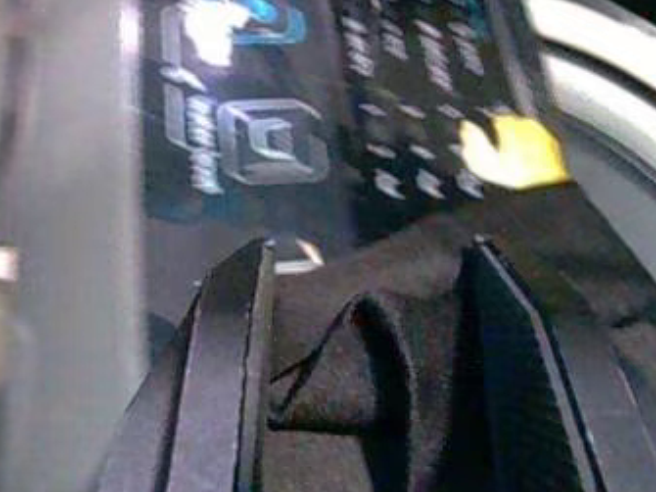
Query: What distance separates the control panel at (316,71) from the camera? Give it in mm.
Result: approximately 147 mm
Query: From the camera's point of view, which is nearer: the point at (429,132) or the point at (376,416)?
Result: the point at (376,416)
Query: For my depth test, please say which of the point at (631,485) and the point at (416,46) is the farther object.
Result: the point at (416,46)
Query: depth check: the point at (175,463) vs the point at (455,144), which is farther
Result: the point at (455,144)
